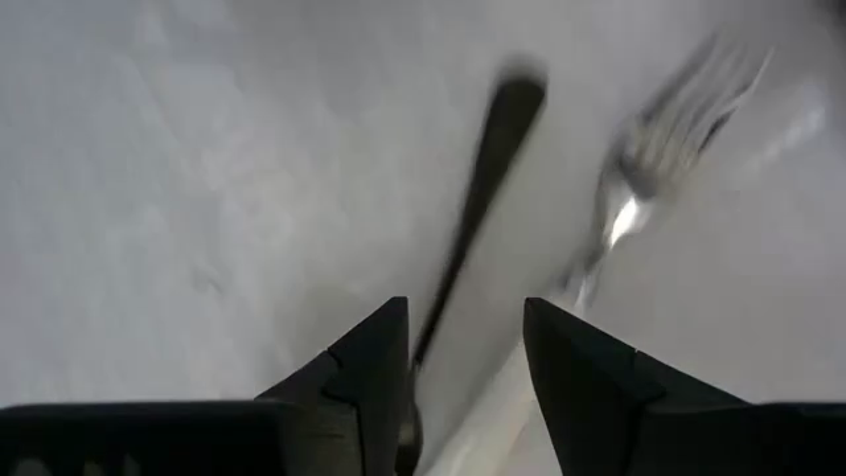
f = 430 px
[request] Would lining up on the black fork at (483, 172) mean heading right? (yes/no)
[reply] Yes
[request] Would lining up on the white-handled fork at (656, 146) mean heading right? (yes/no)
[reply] Yes
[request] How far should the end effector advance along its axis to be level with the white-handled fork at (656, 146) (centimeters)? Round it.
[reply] 8 centimeters
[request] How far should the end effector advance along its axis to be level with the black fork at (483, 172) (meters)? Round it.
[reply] 0.08 meters
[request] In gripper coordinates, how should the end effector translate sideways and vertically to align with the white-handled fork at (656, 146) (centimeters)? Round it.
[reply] 9 centimeters to the right and 3 centimeters up
